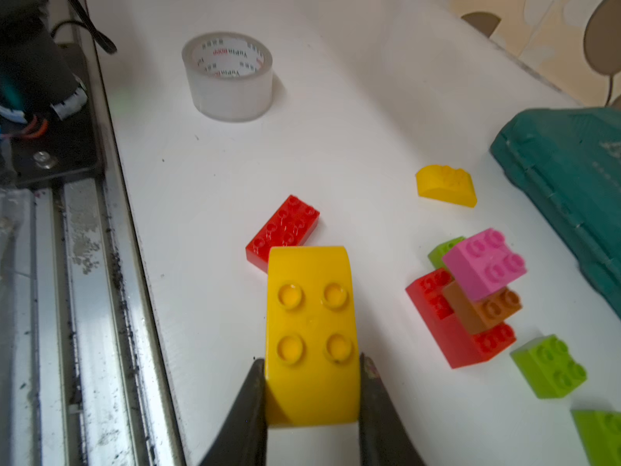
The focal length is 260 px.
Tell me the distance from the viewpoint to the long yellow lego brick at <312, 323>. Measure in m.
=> Roughly 0.090 m.
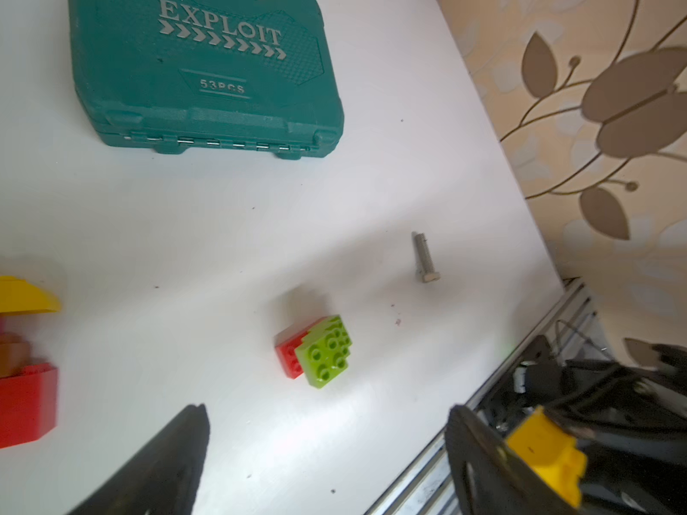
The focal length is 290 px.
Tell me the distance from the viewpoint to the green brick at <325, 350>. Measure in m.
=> Roughly 0.243 m.
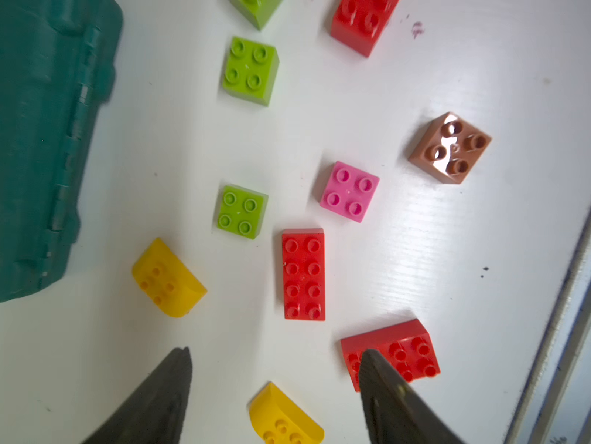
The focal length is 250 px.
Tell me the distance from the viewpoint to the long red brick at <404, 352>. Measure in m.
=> Roughly 0.184 m.
